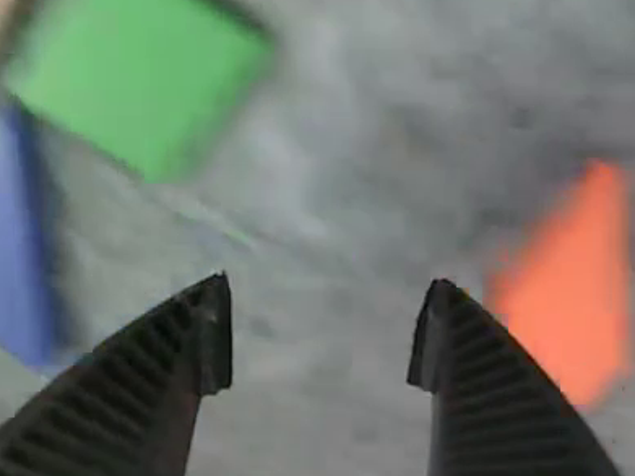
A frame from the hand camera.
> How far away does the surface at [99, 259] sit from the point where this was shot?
6.3 inches.
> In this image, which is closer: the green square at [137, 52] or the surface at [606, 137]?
The green square at [137, 52].
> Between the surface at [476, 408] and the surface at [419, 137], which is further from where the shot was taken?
The surface at [419, 137].
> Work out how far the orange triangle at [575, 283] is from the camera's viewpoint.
6.1 inches.
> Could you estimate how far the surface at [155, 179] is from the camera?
5.6 inches.
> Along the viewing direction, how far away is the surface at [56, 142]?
5.7 inches.
